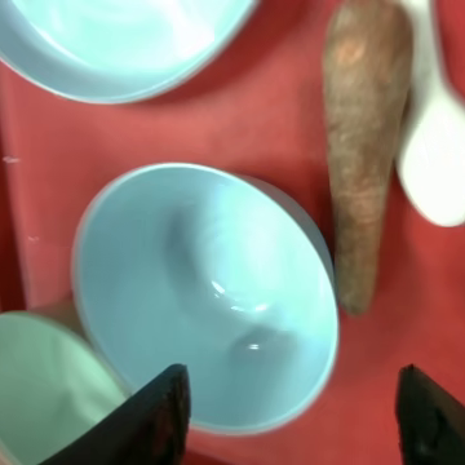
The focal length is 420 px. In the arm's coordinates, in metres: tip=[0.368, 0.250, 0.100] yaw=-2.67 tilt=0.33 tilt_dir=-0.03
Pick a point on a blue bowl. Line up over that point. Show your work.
Blue bowl: at (208, 297)
Where the gripper would land: (352, 263)
Gap right in the picture ~ -0.075 m
Gap up in the picture ~ -0.033 m
Picture right, in the arm's axes = (cos(yaw), sin(yaw)) = (cos(-2.67), sin(-2.67)) = (-0.891, -0.454)
Picture up, in the arm's axes = (-sin(yaw), cos(yaw)) = (0.454, -0.891)
Move = gap right * picture right + gap up * picture up = -0.075 * (-0.891, -0.454) + (-0.033) * (0.454, -0.891) = (0.052, 0.063) m
Goal = tip + move = (0.368, 0.250) + (0.052, 0.063) = (0.420, 0.313) m
Distance to move = sqrt(0.052**2 + 0.063**2) = 0.082 m
Already lined up (within 0.02 m)? 0.082 >= 0.02, so no
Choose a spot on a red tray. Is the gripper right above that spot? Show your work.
Red tray: at (273, 103)
Where the gripper would land: (352, 263)
Gap right in the picture ~ -0.041 m
Gap up in the picture ~ 0.063 m
Picture right, in the arm's axes = (cos(yaw), sin(yaw)) = (cos(-2.67), sin(-2.67)) = (-0.891, -0.454)
Picture up, in the arm's axes = (-sin(yaw), cos(yaw)) = (0.454, -0.891)
Move = gap right * picture right + gap up * picture up = -0.041 * (-0.891, -0.454) + 0.063 * (0.454, -0.891) = (0.065, -0.038) m
Goal = tip + move = (0.368, 0.250) + (0.065, -0.038) = (0.433, 0.212) m
Distance to move = sqrt(0.065**2 + (-0.038)**2) = 0.075 m
Lined up (within 0.02 m)? 0.075 >= 0.02, so no
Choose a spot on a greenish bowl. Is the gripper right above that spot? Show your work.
Greenish bowl: at (20, 376)
Where the gripper would land: (352, 263)
Gap right in the picture ~ -0.184 m
Gap up in the picture ~ -0.087 m
Picture right, in the arm's axes = (cos(yaw), sin(yaw)) = (cos(-2.67), sin(-2.67)) = (-0.891, -0.454)
Picture up, in the arm's axes = (-sin(yaw), cos(yaw)) = (0.454, -0.891)
Move = gap right * picture right + gap up * picture up = -0.184 * (-0.891, -0.454) + (-0.087) * (0.454, -0.891) = (0.124, 0.161) m
Goal = tip + move = (0.368, 0.250) + (0.124, 0.161) = (0.492, 0.411) m
Distance to move = sqrt(0.124**2 + 0.161**2) = 0.203 m
Lined up (within 0.02 m)? 0.203 >= 0.02, so no
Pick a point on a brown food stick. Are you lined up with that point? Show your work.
Brown food stick: at (362, 155)
Where the gripper would land: (352, 263)
Gap right in the picture ~ 0.003 m
Gap up in the picture ~ 0.045 m
Picture right, in the arm's axes = (cos(yaw), sin(yaw)) = (cos(-2.67), sin(-2.67)) = (-0.891, -0.454)
Picture up, in the arm's axes = (-sin(yaw), cos(yaw)) = (0.454, -0.891)
Move = gap right * picture right + gap up * picture up = 0.003 * (-0.891, -0.454) + 0.045 * (0.454, -0.891) = (0.018, -0.041) m
Goal = tip + move = (0.368, 0.250) + (0.018, -0.041) = (0.386, 0.209) m
Distance to move = sqrt(0.018**2 + (-0.041)**2) = 0.045 m
Lined up (within 0.02 m)? 0.045 >= 0.02, so no
